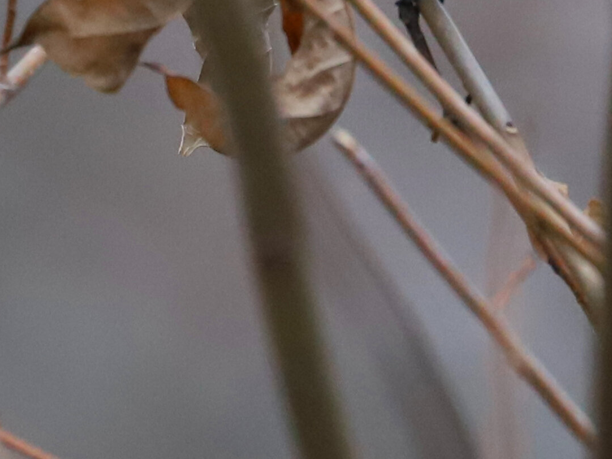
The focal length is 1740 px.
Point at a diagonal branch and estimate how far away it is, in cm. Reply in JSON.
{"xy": [466, 292], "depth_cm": 41.6}
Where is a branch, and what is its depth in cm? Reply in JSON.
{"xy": [426, 71], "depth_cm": 44.2}
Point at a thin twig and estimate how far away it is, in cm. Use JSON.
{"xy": [379, 67], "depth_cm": 42.9}
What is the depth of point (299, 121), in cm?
51.2
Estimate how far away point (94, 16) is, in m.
0.484
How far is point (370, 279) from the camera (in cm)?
40.9
